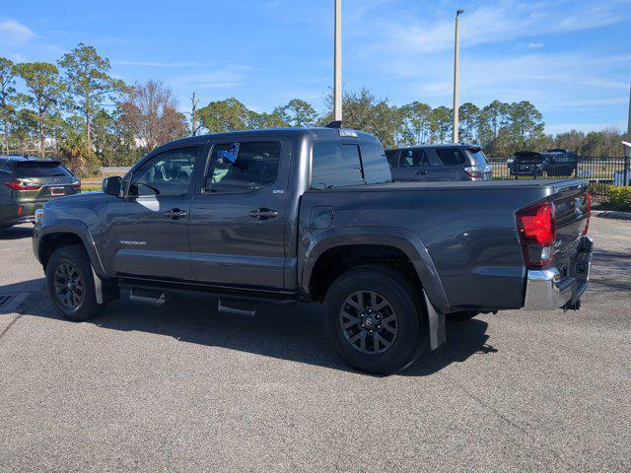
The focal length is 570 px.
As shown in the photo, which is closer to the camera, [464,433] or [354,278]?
[464,433]

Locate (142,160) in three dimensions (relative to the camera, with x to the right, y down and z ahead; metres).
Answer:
(-1.74, -0.77, 5.74)

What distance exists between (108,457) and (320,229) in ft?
7.25

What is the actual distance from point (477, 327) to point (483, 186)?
2.15m

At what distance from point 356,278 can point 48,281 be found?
150 inches

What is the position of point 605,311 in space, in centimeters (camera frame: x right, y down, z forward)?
(309, 80, 608)

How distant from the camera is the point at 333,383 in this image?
435cm

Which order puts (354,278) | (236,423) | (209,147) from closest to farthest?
1. (236,423)
2. (354,278)
3. (209,147)

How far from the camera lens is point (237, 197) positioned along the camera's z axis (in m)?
5.05

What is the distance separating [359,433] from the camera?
3533mm

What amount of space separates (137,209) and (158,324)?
130 centimetres

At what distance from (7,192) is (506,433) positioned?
1185cm

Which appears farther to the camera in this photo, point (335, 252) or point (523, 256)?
point (335, 252)

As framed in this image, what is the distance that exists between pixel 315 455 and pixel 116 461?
1.13 meters

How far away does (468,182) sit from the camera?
4.72m

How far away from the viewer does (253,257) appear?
16.2ft

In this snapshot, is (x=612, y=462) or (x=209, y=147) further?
(x=209, y=147)

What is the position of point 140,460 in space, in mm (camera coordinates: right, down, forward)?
(-1001, 1283, 3264)

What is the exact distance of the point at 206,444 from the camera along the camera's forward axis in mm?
3428

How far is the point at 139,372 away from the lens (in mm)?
4652

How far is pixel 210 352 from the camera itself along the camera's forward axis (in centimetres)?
514

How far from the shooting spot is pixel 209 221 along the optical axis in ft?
16.9

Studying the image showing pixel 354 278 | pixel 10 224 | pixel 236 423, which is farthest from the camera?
pixel 10 224
